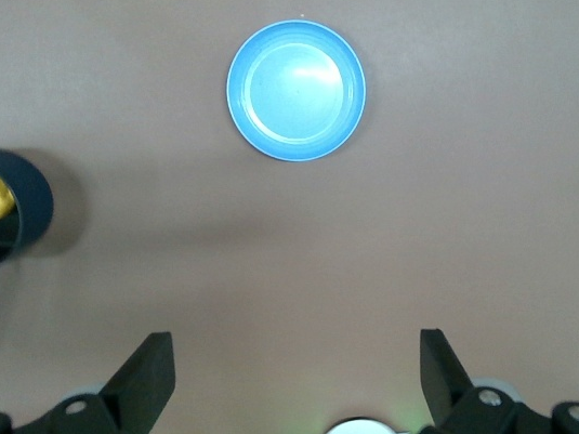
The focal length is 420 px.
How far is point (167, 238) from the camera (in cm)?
66.0
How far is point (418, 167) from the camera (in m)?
0.646
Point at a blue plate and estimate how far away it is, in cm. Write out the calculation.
Position in the image: (294, 84)
Endpoints: (296, 21), (296, 160)
Size in the image = 160 − 21 = 139 px
True size ≈ 19.6 cm
Distance from the camera = focal length × true size ÷ size in the image = 420 × 19.6 ÷ 139 = 59.2 cm
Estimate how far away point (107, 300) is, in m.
0.679
